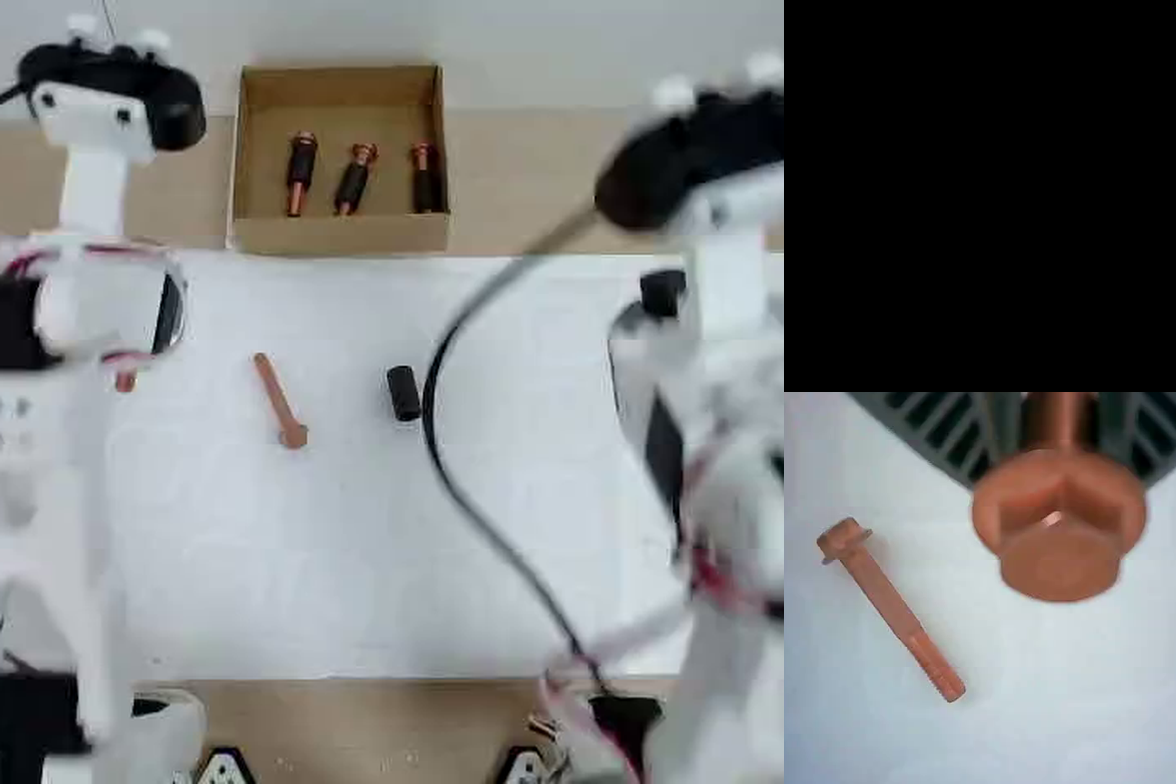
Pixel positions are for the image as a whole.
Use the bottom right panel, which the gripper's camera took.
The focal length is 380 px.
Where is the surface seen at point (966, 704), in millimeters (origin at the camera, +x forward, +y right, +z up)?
(295, -10, -90)

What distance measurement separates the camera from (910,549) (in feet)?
0.96

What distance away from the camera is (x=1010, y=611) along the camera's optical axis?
0.969 ft

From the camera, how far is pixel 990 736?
0.970 feet

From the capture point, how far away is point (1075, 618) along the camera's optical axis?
0.975ft

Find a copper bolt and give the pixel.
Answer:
(1058, 524)

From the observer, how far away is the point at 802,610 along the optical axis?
288mm

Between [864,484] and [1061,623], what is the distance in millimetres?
186

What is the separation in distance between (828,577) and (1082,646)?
7.98 inches

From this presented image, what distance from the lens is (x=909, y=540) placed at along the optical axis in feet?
0.96

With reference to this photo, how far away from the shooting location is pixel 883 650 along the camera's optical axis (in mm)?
292

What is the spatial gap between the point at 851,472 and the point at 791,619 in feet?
0.41

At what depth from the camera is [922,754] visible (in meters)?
0.29

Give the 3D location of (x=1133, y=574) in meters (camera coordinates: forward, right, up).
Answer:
(0.298, 0.115, 0.010)

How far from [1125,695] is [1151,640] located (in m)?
0.05
